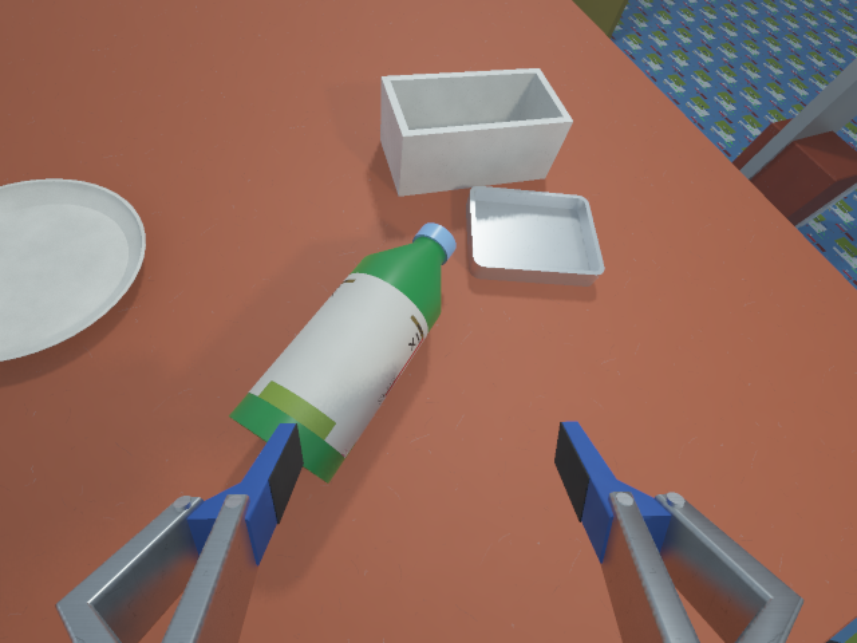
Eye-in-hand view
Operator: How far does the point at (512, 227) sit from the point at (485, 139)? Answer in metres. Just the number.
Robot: 0.075
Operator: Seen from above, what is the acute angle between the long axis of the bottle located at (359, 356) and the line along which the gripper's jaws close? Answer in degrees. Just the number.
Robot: 59
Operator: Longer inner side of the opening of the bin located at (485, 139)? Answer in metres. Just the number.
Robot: 0.136
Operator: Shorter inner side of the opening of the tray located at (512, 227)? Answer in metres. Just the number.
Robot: 0.079
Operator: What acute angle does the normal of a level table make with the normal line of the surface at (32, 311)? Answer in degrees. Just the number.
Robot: 0
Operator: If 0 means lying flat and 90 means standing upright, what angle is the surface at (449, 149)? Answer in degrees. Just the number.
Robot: 90
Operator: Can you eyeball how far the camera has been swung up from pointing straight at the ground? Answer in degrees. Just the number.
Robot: 28
